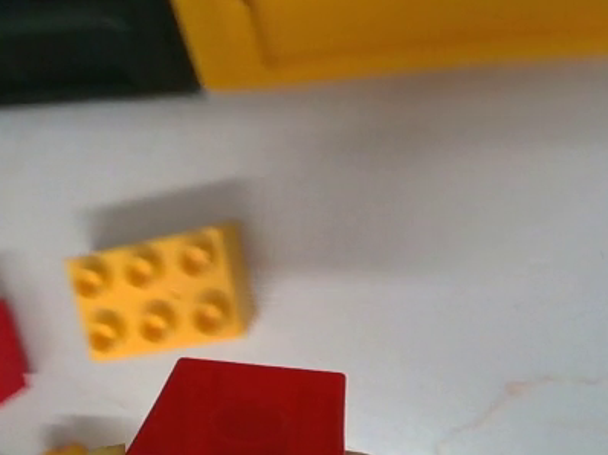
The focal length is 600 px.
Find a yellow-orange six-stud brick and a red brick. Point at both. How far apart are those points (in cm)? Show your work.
Yellow-orange six-stud brick: at (156, 290), depth ≈ 16.8 cm
Red brick: at (236, 435), depth ≈ 8.8 cm
Offset in the image plane ≈ 2.9 cm
Depth offset = 16.8 - 8.8 = 8.0 cm
Straight-line distance = sqrt(offset in the image plane^2 + depth offset^2) = sqrt(2.9^2 + 8.0^2) = 8.5 cm
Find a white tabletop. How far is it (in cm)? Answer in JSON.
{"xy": [480, 245], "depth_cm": 16.6}
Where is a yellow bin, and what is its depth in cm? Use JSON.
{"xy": [434, 0], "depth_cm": 12.0}
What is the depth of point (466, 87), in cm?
15.9
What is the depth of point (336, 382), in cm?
9.9
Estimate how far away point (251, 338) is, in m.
0.185
